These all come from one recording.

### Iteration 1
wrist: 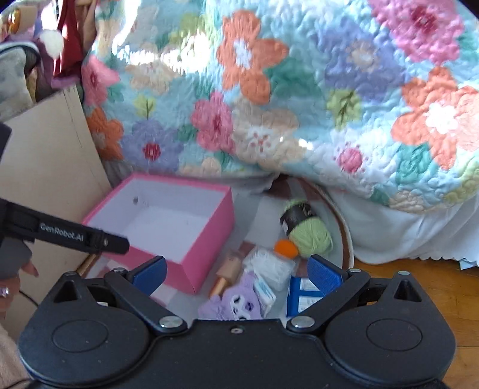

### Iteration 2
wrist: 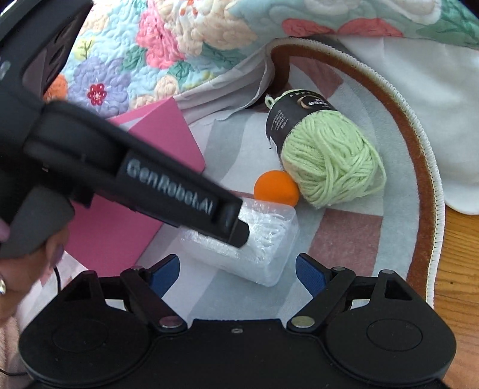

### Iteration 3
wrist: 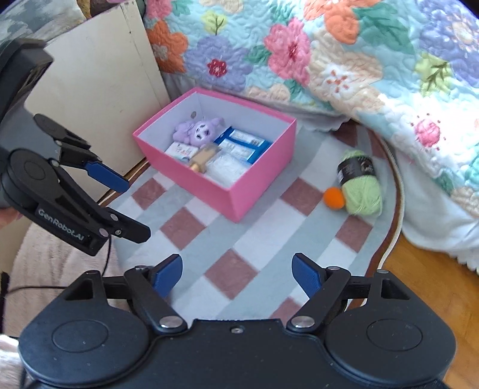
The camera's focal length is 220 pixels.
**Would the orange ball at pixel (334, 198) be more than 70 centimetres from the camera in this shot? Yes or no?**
No

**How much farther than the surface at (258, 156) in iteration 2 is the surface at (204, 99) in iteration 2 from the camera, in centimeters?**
4.0 centimetres

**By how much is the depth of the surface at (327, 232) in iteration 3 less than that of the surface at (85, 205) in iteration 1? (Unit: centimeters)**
6.5 centimetres

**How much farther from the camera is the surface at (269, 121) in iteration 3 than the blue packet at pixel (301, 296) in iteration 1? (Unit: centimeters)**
7.8 centimetres

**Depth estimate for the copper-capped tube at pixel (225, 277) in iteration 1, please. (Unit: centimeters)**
37.4 centimetres

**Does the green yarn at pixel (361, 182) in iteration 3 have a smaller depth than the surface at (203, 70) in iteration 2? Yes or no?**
No

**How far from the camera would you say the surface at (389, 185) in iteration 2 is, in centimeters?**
15.3 centimetres

